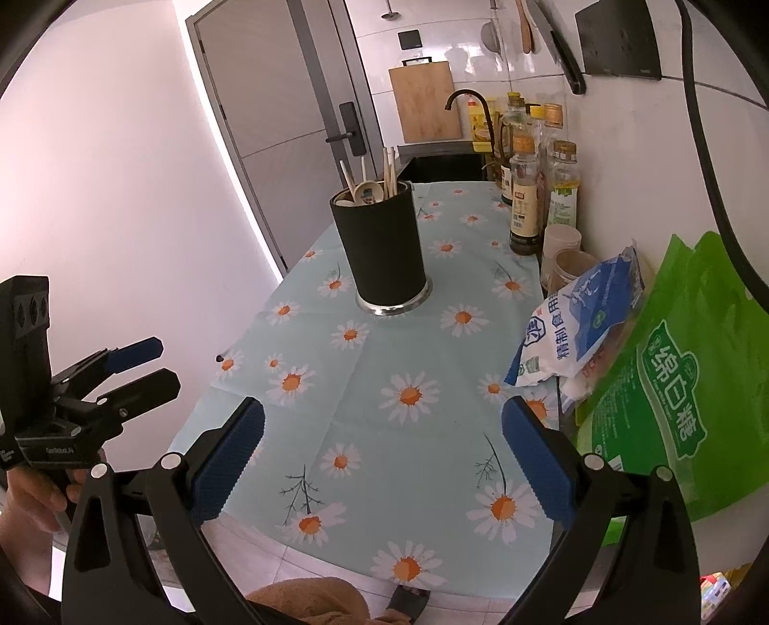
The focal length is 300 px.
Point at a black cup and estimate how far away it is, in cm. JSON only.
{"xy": [380, 235], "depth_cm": 34.7}
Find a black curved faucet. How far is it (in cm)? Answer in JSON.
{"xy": [463, 92], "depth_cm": 78.9}
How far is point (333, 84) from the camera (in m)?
1.035
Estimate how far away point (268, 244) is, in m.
1.845
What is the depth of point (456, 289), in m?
0.432
